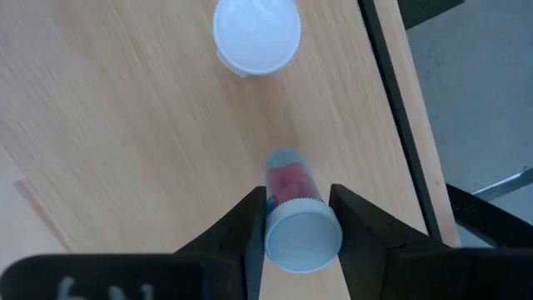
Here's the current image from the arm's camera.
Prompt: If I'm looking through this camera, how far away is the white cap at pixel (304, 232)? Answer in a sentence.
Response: I'd estimate 0.085 m.

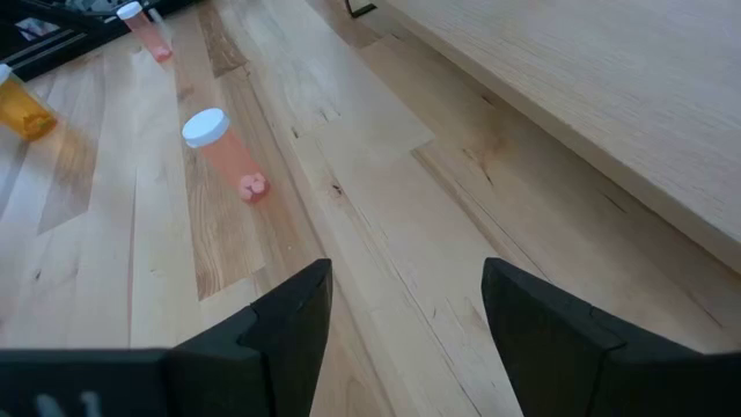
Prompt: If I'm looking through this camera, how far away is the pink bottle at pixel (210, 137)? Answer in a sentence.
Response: I'd estimate 0.216 m.

